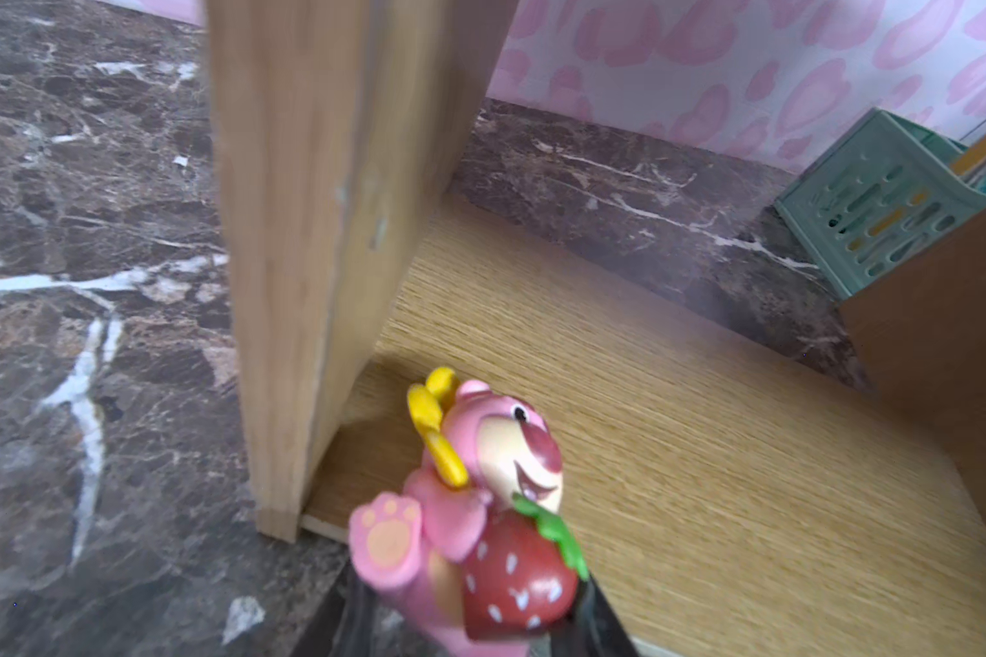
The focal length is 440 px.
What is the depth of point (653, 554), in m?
0.143
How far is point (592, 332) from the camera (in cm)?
19.2
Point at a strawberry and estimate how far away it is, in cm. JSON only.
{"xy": [519, 579], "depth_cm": 7.4}
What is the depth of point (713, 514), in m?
0.160
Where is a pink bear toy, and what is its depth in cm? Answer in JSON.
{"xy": [416, 531], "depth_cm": 8.3}
